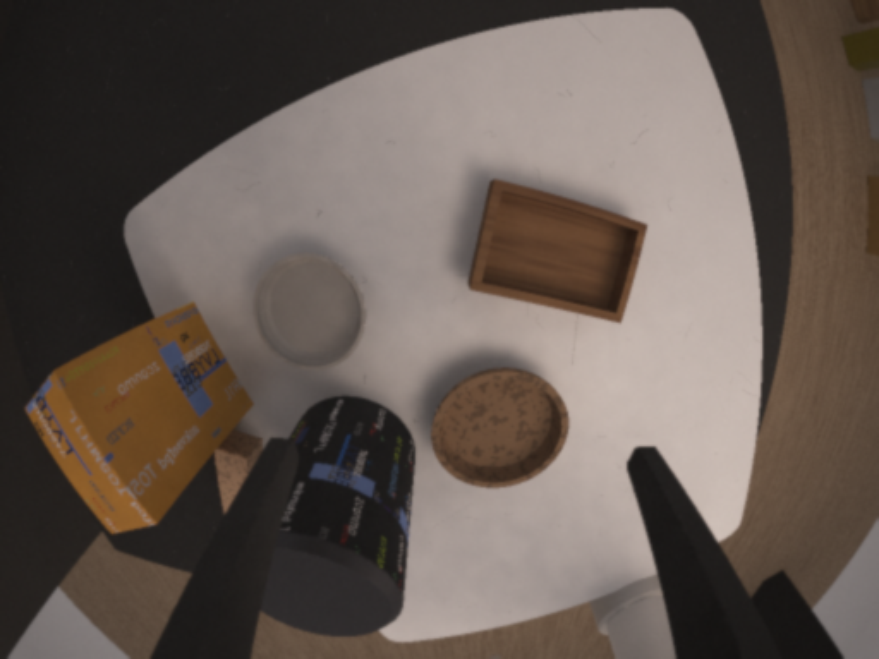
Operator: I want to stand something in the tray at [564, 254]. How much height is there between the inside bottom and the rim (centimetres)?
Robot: 1.2
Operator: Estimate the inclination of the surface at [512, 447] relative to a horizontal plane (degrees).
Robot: 0
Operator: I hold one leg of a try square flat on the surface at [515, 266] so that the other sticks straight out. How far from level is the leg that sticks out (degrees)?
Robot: 90
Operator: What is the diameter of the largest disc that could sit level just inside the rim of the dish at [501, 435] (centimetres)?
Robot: 6.8
